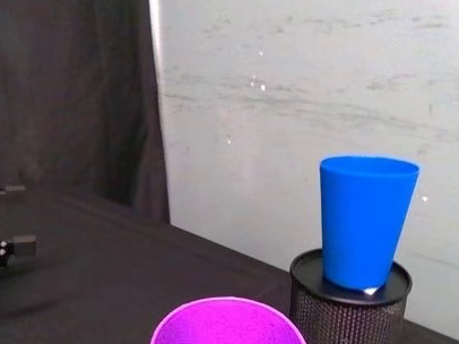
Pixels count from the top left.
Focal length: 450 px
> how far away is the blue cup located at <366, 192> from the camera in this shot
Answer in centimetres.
The blue cup located at <366, 192> appears at a camera distance of 27.3 centimetres.
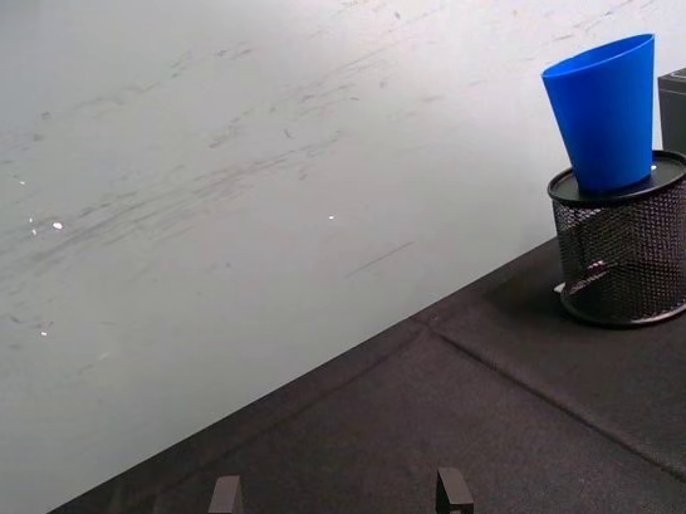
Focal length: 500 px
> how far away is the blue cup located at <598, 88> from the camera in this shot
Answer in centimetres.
The blue cup located at <598, 88> appears at a camera distance of 29.5 centimetres.
